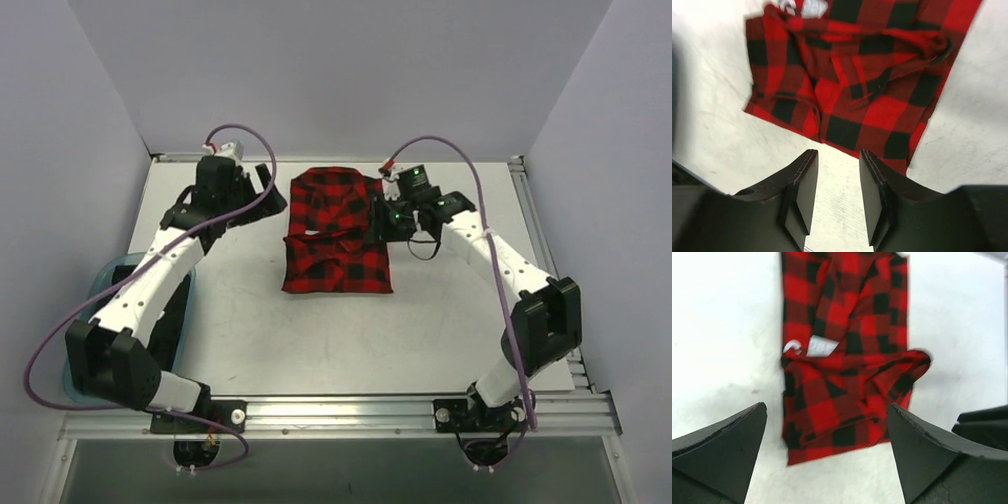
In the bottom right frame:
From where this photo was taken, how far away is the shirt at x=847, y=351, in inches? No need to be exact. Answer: It's roughly 15 inches from the lens.
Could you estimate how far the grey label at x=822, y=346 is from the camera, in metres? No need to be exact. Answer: It's 0.38 metres away.
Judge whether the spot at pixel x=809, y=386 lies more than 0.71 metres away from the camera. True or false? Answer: false
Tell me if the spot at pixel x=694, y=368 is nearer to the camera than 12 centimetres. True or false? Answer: false
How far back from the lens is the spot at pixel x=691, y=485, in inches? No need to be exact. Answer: It's 3 inches away.
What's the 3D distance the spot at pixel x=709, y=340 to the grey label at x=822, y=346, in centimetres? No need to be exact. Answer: I get 17 centimetres.
